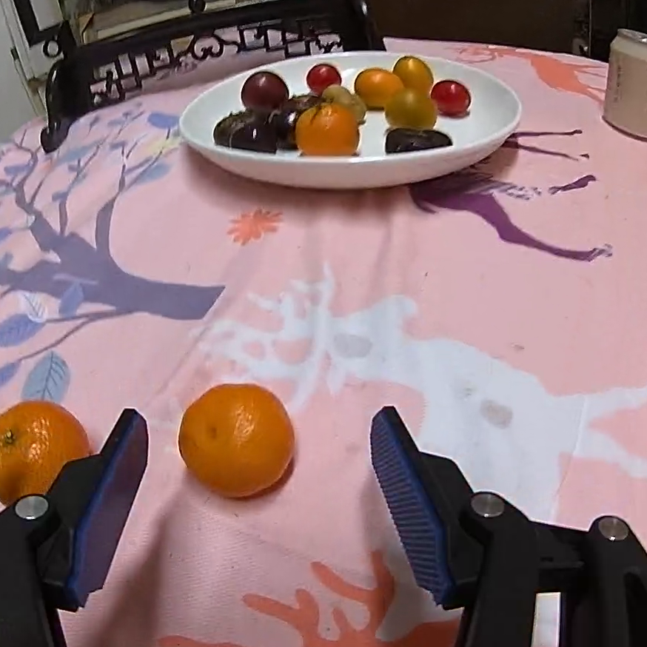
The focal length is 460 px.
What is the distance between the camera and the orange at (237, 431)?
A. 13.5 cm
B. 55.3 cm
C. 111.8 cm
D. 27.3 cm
A

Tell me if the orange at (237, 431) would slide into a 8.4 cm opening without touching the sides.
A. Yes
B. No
A

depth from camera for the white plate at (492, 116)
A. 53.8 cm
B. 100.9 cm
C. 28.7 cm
C

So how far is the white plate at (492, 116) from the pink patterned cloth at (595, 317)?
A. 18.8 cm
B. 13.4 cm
A

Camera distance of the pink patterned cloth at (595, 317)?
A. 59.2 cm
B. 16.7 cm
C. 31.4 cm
B

